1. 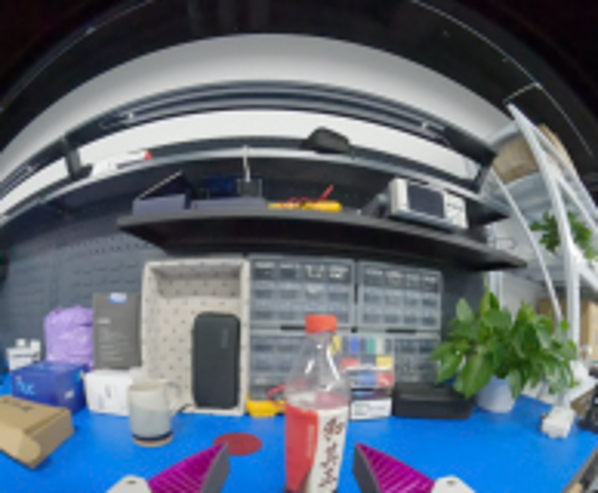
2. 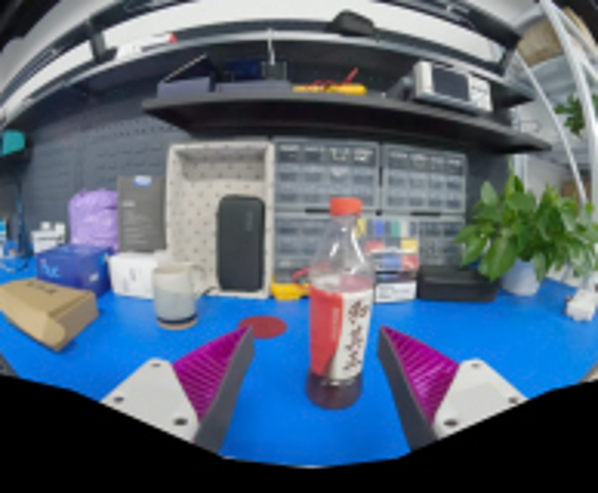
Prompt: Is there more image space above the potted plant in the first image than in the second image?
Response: yes

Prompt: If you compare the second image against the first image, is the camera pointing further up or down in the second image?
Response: down

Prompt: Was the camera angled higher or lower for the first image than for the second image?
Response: higher

